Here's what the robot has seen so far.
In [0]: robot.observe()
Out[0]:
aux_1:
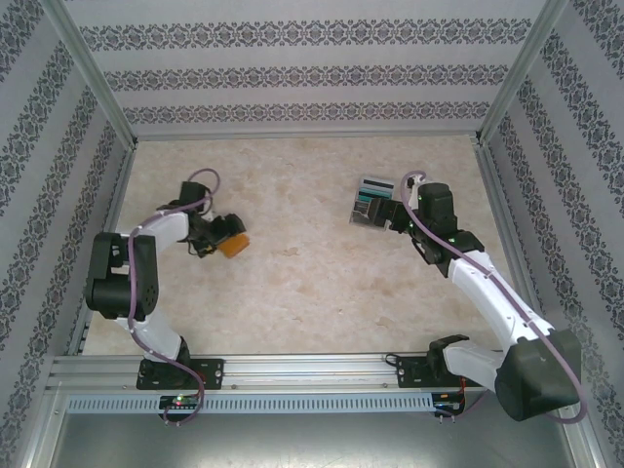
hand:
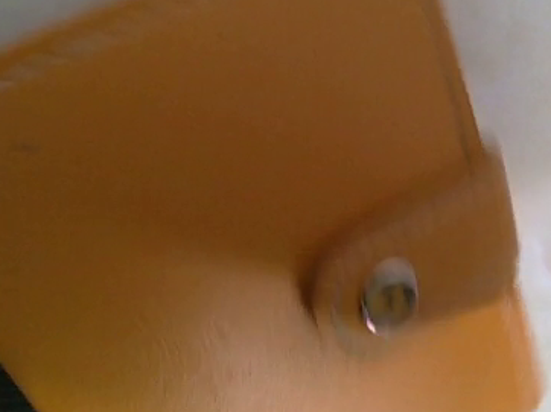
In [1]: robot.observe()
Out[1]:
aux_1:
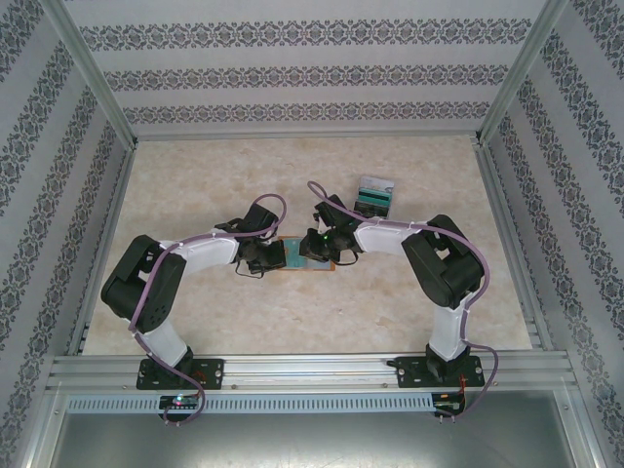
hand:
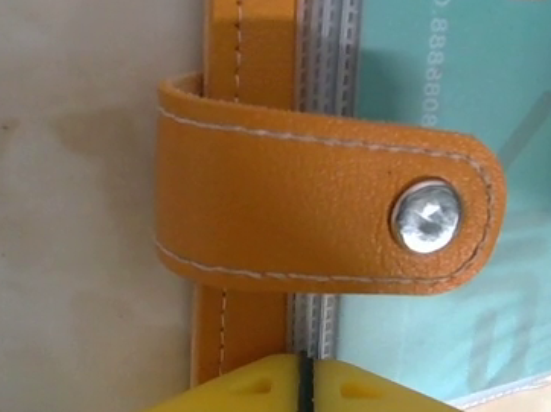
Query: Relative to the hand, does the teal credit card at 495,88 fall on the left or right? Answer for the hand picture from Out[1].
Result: Right
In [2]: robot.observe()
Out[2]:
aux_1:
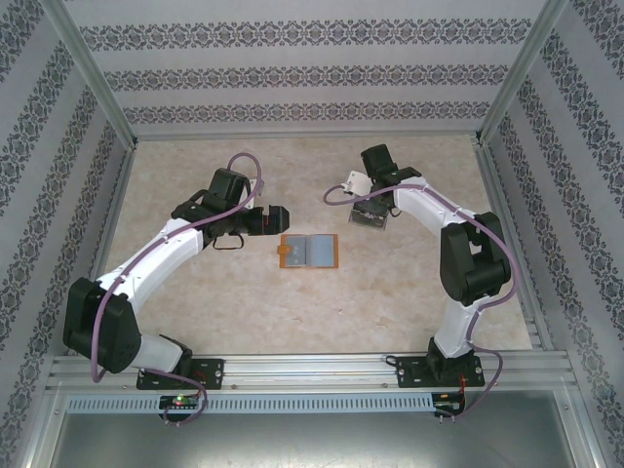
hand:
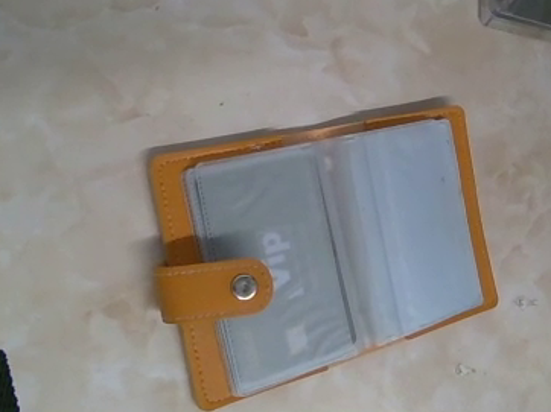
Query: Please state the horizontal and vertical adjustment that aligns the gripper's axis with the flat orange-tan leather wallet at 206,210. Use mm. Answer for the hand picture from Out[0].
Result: Left: 13 millimetres, then up: 33 millimetres
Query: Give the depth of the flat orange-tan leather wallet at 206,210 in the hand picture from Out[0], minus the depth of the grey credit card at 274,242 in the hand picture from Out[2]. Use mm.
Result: -171 millimetres
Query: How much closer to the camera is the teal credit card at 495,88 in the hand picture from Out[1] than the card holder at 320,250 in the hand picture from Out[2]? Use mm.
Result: 169 millimetres
